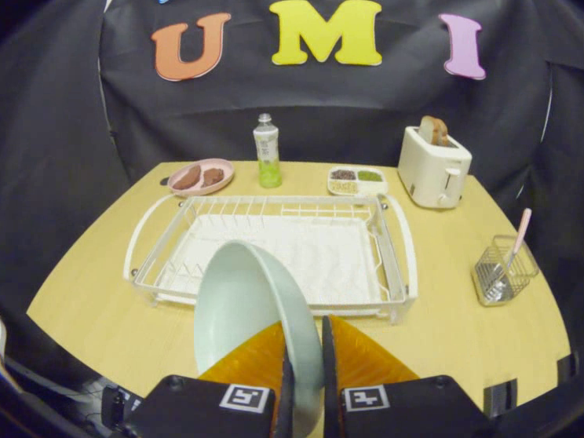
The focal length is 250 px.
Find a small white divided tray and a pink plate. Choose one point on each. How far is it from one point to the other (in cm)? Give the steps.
Small white divided tray: at (357, 180), depth ≈ 70.7 cm
Pink plate: at (202, 177), depth ≈ 75.2 cm
Offset in the image plane ≈ 48.6 cm
Depth offset = 75.2 - 70.7 = 4.5 cm
Total distance = √(offset in the image plane² + depth offset²) = √(48.6² + 4.5²) = 48.8 cm
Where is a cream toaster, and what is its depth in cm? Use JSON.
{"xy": [434, 165], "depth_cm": 52.9}
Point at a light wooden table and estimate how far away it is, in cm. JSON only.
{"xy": [472, 339], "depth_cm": 31.1}
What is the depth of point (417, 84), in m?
0.702
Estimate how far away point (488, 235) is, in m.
0.540
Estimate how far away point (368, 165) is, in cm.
91.2
